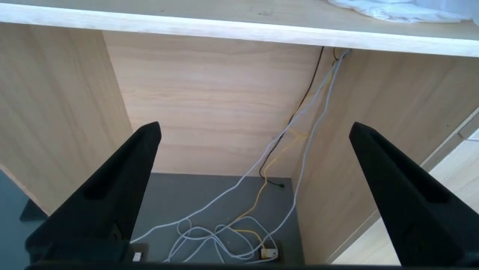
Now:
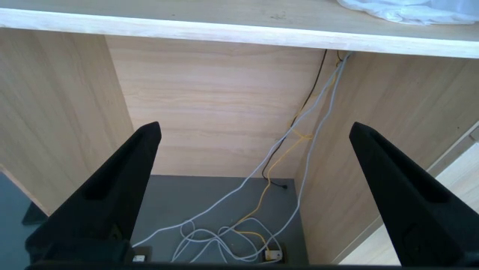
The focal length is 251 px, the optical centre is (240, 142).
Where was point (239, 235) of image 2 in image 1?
[236, 233]
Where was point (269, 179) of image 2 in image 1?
[265, 178]
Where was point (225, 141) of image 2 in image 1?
[222, 139]
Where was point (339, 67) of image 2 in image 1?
[335, 66]
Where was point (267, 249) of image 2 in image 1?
[263, 247]
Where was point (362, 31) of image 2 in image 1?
[348, 28]
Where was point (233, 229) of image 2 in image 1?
[230, 227]
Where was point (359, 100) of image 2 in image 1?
[354, 99]
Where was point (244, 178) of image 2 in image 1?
[240, 177]
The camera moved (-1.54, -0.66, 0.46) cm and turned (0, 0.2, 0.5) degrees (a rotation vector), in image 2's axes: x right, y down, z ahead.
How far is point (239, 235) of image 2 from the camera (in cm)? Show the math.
Match in image 1: (236, 233)
Lens distortion: small
With the camera's turn undone = (236, 233) rotated by (0, -0.2, -0.5) degrees = (236, 233)
Disparity in x = 236 - 239 = -3 px, too small to triangulate
Depth by eye ≈ 103.6 cm
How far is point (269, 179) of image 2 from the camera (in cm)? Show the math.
Match in image 1: (265, 178)
Lens distortion: small
With the camera's turn undone = (265, 178) rotated by (0, -0.2, -0.5) degrees = (264, 178)
Disparity in x = 264 - 269 = -5 px, too small to triangulate
Depth by eye ≈ 119.2 cm
